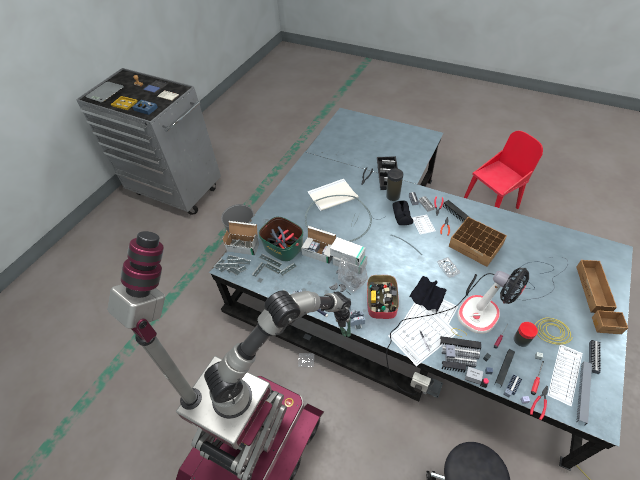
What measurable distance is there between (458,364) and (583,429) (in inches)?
22.83

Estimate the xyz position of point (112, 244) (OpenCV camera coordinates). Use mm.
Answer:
(-1644, 36, 3412)

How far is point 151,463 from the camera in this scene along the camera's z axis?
7.791 ft

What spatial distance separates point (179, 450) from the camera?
7.909 feet

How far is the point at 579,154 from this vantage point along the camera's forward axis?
12.539 feet

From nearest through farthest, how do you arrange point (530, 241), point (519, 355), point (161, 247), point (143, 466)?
point (161, 247) < point (519, 355) < point (143, 466) < point (530, 241)

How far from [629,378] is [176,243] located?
3.174 meters

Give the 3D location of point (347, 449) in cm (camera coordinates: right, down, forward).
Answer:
(15.1, 115.4, 237.2)

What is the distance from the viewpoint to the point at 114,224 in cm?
355.1

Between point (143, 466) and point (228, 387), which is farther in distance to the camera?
point (143, 466)

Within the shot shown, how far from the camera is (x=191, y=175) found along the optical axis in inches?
130.70

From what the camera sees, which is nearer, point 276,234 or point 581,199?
point 276,234

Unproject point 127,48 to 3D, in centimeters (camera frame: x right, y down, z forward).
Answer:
(-155.5, -154.7, 348.0)

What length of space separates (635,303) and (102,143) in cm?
389.1

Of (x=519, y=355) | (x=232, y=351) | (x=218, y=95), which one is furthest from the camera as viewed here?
(x=218, y=95)

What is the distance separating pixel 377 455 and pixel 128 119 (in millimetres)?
2593

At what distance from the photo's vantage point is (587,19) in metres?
3.850

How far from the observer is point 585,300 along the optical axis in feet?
7.632

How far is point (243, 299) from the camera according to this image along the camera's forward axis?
9.926 ft

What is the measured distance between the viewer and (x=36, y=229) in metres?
3.273

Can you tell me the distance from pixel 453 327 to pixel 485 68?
3.403 m

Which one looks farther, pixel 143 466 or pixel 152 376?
pixel 152 376

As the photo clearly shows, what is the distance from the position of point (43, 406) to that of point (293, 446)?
1590 millimetres
